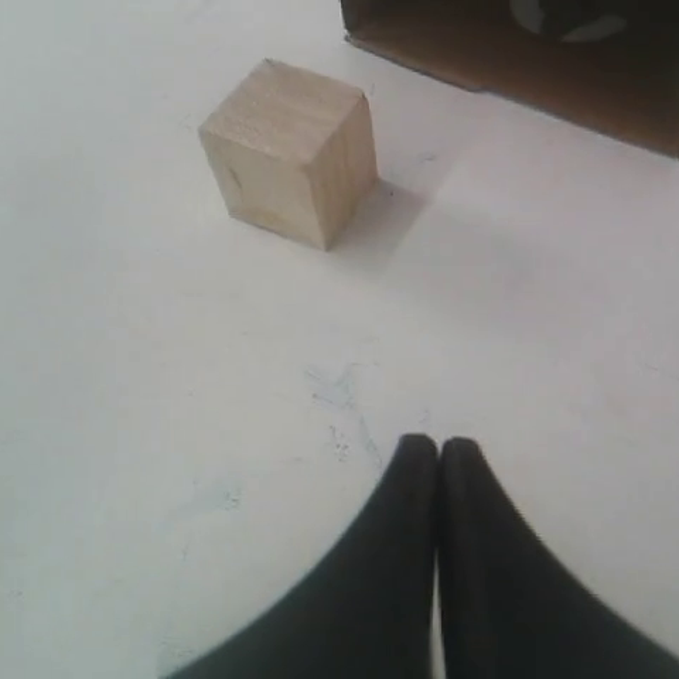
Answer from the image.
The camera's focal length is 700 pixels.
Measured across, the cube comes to 0.096 m.
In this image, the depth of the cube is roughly 0.348 m.
